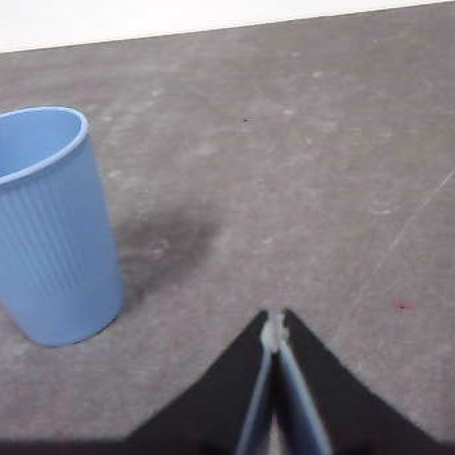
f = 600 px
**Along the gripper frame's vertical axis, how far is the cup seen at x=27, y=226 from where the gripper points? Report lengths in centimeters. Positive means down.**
3.3

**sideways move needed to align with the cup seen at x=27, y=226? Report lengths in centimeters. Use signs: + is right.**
-11.1

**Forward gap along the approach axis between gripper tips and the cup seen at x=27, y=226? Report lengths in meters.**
0.134

